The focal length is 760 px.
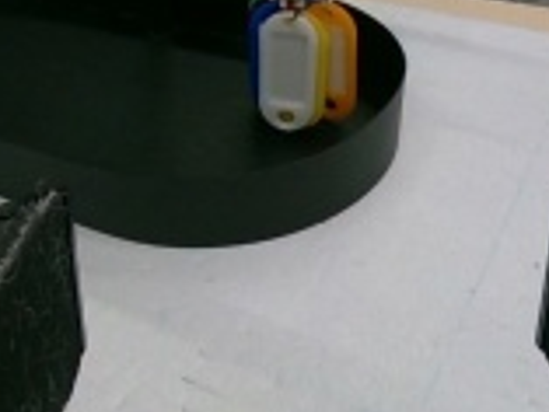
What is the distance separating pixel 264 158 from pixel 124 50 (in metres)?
0.122

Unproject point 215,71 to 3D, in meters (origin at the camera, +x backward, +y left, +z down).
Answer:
(-0.365, 0.028, -0.063)

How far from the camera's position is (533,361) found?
21.9cm

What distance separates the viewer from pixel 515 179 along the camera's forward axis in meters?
0.290

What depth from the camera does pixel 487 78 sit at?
35.2 centimetres

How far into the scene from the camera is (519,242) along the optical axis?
0.857 feet

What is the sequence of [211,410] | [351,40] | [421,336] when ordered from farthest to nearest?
[351,40]
[421,336]
[211,410]

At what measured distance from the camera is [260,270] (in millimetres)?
254

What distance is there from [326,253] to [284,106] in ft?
0.233

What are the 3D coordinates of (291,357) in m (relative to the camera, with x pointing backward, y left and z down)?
(-0.223, -0.005, 0.045)

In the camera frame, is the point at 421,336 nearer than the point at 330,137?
Yes

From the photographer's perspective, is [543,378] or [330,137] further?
[330,137]

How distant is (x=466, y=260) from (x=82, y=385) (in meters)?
0.131

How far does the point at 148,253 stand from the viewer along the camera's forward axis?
26.2 cm

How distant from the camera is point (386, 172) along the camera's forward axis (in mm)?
296

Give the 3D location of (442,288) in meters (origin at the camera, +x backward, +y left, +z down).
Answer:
(-0.245, -0.054, 0.027)

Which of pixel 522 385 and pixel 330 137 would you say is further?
pixel 330 137

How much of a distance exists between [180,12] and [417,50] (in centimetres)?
11.9

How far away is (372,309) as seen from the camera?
238 millimetres

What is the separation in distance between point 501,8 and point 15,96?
0.915 feet

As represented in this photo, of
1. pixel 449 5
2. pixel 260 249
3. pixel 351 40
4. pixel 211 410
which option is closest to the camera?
pixel 211 410

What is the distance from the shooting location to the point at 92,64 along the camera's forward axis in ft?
1.227

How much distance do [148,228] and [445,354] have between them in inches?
4.24
